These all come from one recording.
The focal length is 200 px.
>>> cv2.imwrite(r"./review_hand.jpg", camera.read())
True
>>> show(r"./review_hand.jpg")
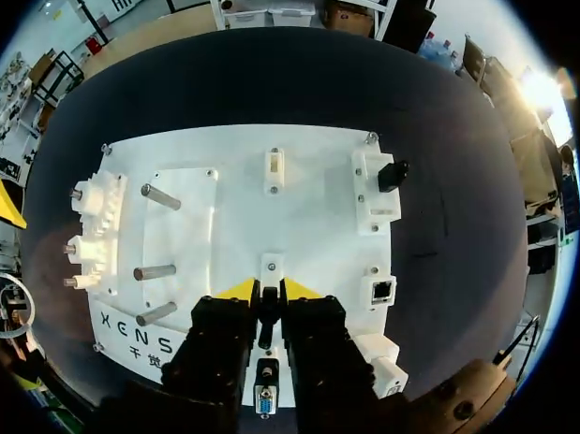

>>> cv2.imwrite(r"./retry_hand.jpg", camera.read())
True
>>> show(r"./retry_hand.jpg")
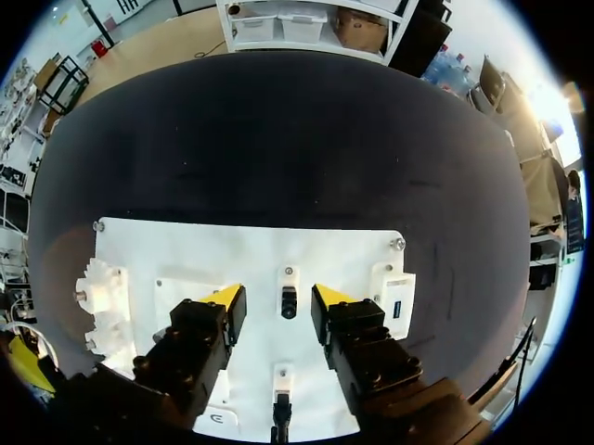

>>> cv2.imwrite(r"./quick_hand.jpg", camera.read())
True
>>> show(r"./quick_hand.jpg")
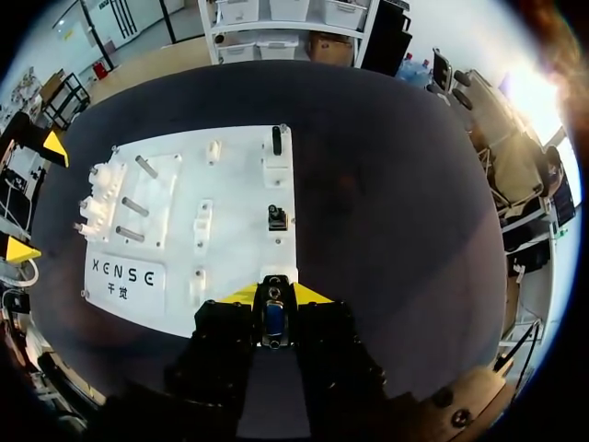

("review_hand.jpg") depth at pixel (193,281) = 128 mm
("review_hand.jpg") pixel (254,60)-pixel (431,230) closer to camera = pixel (431,230)
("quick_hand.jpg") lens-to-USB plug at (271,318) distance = 85 mm
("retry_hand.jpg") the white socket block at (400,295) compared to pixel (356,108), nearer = the white socket block at (400,295)
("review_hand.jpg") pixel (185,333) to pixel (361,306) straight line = 140 mm
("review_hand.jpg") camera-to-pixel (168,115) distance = 160 mm
